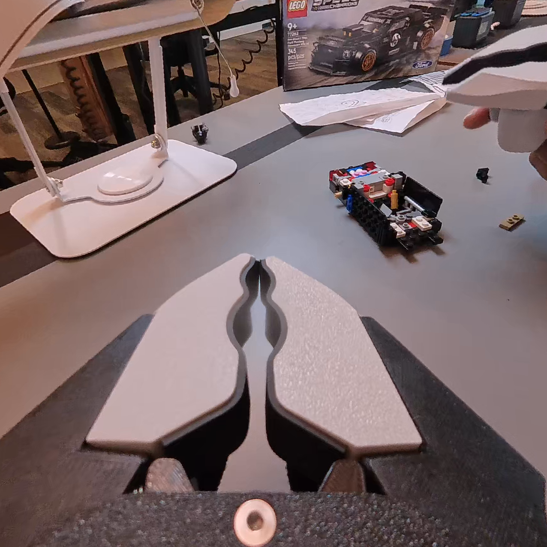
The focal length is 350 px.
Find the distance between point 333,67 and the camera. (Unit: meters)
0.601
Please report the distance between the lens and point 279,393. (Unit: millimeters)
72
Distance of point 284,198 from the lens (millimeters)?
361
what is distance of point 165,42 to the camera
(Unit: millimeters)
1562
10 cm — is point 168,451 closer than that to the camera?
Yes
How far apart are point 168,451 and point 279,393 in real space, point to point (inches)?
1.0
